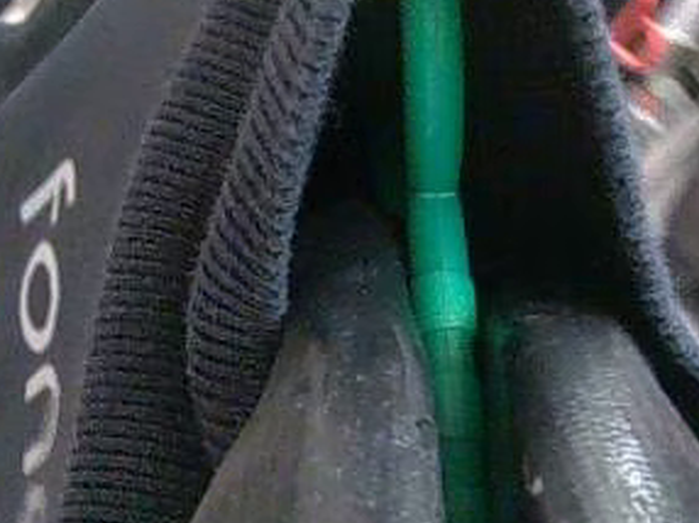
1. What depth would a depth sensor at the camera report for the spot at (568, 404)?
Roughly 0.066 m.
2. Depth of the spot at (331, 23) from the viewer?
Roughly 0.072 m.
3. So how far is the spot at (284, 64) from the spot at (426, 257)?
Roughly 0.020 m.
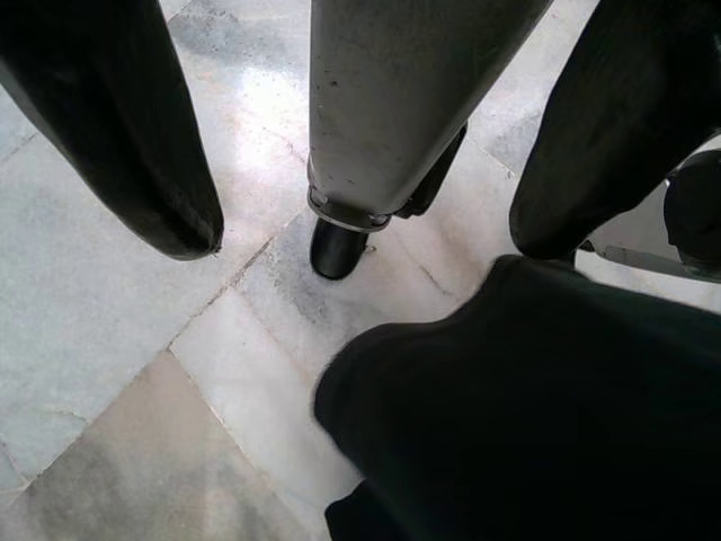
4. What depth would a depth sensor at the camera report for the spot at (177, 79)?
Roughly 0.069 m.
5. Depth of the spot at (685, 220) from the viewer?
Roughly 0.312 m.
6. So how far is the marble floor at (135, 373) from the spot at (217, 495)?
Roughly 0.185 m.
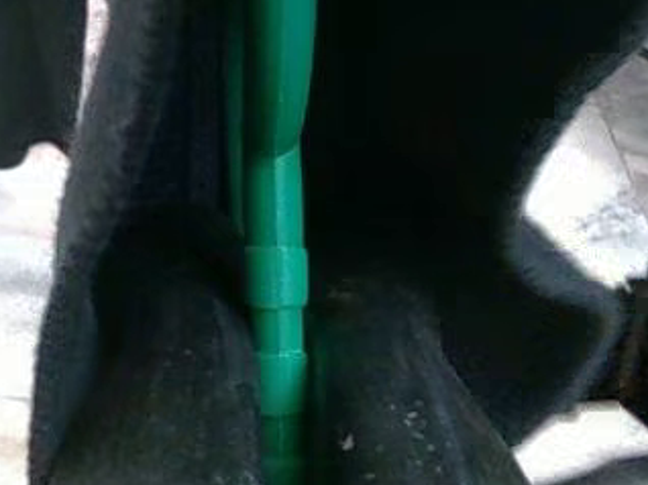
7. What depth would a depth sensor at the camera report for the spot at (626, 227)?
Roughly 1.184 m.
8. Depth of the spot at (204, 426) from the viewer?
Roughly 0.059 m.
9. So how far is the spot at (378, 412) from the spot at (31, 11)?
Roughly 0.709 m.
